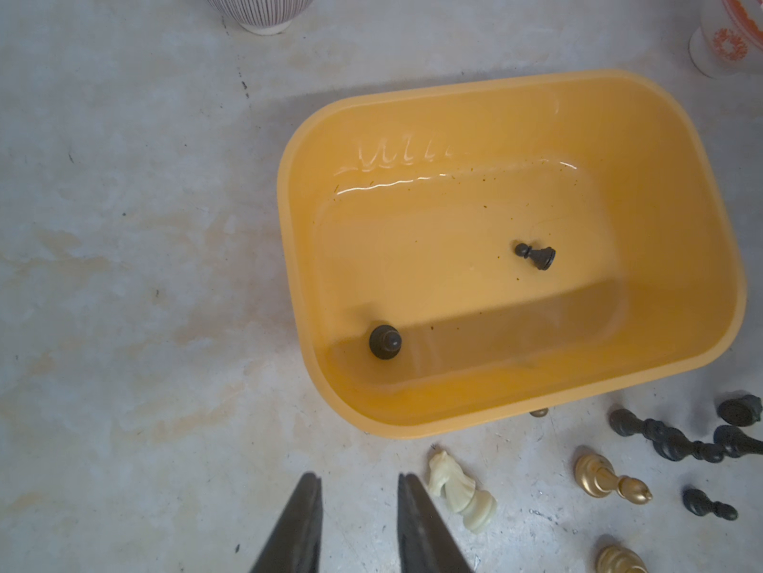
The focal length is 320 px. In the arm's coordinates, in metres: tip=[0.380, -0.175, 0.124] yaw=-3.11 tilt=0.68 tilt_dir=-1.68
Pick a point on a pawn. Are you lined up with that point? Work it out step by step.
Pawn: pixel (697, 502)
Going straight down, the gripper lands at: (329, 422)
Error right in the picture ≈ 0.245 m
Error up in the picture ≈ -0.051 m
Picture right, in the arm's axes = (cos(yaw), sin(yaw)) = (cos(-3.11), sin(-3.11)) = (-1.000, -0.032)
Picture up, in the arm's axes = (-sin(yaw), cos(yaw)) = (0.032, -1.000)
Move = error right × picture right + error up × picture up = 0.245 × (-1.000, -0.032) + (-0.051) × (0.032, -1.000) = (-0.247, 0.043) m
Goal = tip + move = (0.380, -0.175) + (-0.247, 0.043) = (0.133, -0.132) m
Length of the move = √((-0.247)² + 0.043²) = 0.251 m
Lined up (within 0.02 m)? 0.251 ≥ 0.02, so no
